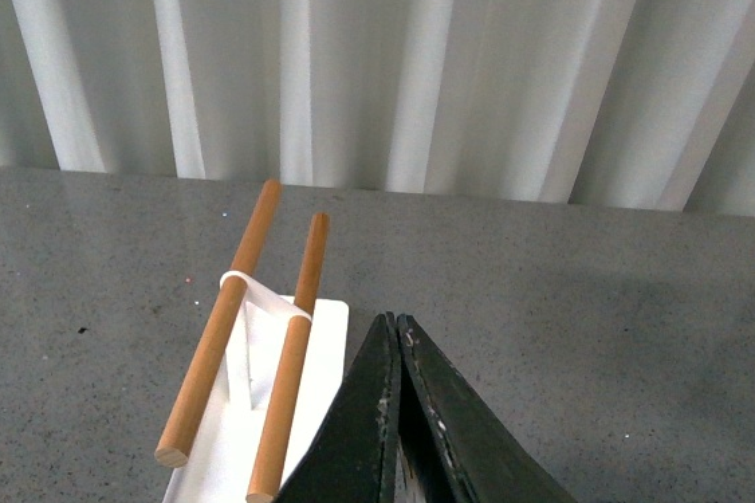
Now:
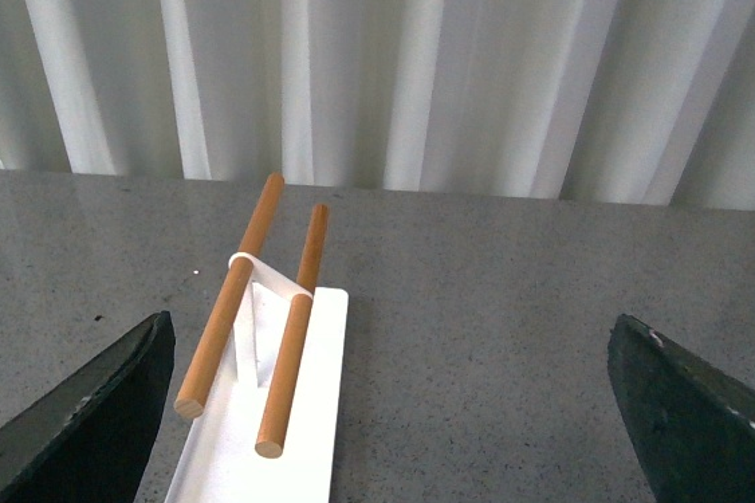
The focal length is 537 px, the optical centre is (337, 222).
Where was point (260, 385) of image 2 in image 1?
[254, 408]
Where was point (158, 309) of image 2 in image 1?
[147, 320]
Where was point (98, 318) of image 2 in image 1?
[82, 330]
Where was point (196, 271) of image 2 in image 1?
[188, 279]
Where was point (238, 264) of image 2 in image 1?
[230, 285]
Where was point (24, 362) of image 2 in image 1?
[1, 380]
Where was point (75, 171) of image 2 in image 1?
[63, 167]
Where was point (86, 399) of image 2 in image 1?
on the gripper
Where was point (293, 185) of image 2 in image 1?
[291, 186]
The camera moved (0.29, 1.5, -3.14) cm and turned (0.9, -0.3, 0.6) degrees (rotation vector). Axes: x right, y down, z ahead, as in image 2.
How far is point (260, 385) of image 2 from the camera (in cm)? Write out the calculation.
Match in image 1: (254, 408)
Lens distortion: small
With the camera's turn undone = (254, 408) rotated by (-0.9, 0.3, -0.6) degrees = (258, 418)
Disparity in y = 418 - 385 = 33 px
Pixels from centre = 418 - 222 = 196 px
Depth = (focal length · move down - pixels from centre · move ahead) / disparity = (537 · 1.5 - 196 · (-3.14)) / 33 = (805.5 - (-615.44)) / 33 = 1420.94 / 33 = 43.1 cm
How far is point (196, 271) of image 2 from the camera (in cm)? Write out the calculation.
Match in image 1: (188, 279)
Lens distortion: small
With the camera's turn undone = (188, 279) rotated by (-0.9, 0.3, -0.6) degrees = (191, 289)
Disparity in y = 289 - 271 = 18 px
Pixels from centre = 289 - 222 = 67 px
Depth = (focal length · move down - pixels from centre · move ahead) / disparity = (537 · 1.5 - 67 · (-3.14)) / 18 = (805.5 - (-210.38)) / 18 = 1015.88 / 18 = 56.4 cm
